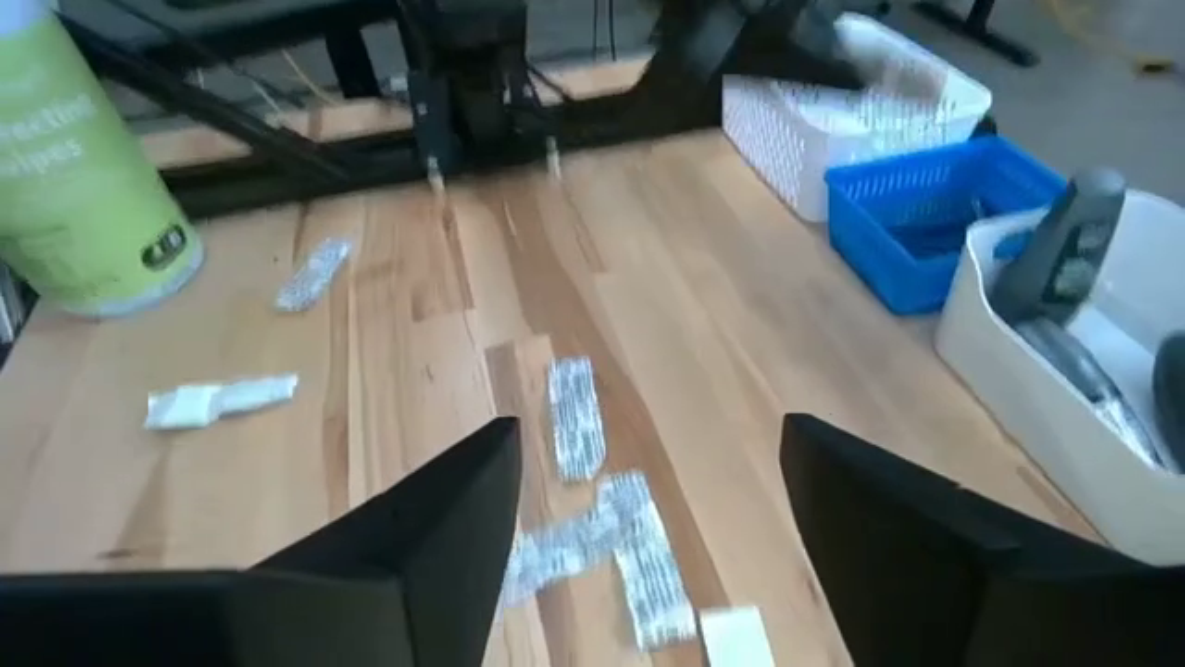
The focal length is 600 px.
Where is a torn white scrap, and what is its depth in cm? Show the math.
Location: (187, 408)
Opposite edges: (149, 411), (292, 395)
Span in pixels = sqrt((292 - 149)^2 + (411 - 395)^2) = 144 px
Actual span: about 8.4 cm
Distance from the camera = focal length * actual span / span in pixels = 600 * 8.4 / 144 = 35.0 cm
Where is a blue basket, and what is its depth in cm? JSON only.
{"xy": [908, 201], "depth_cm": 46.7}
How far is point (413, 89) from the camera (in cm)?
56.8
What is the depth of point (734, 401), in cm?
36.6
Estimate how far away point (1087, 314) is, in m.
0.397
